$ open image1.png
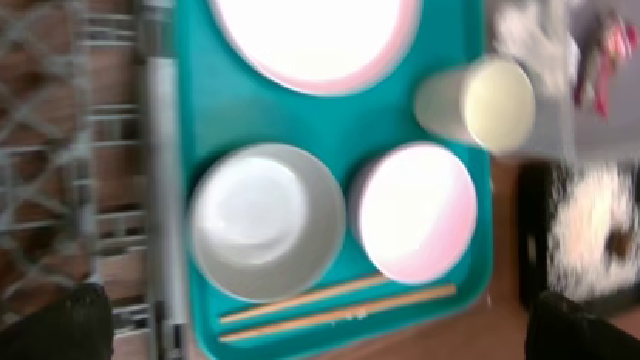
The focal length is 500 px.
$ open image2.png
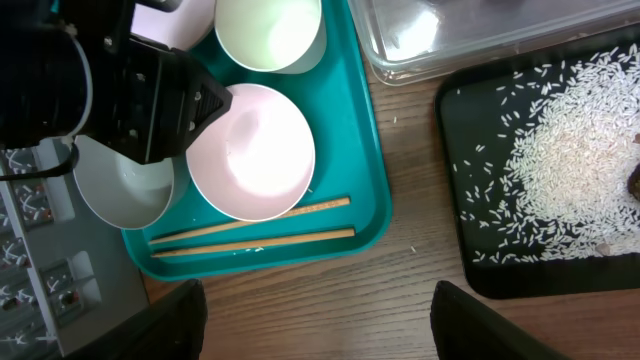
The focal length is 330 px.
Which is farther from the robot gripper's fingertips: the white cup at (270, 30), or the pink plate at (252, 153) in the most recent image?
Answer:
the pink plate
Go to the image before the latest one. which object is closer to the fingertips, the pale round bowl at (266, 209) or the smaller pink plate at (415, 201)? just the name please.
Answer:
the pale round bowl
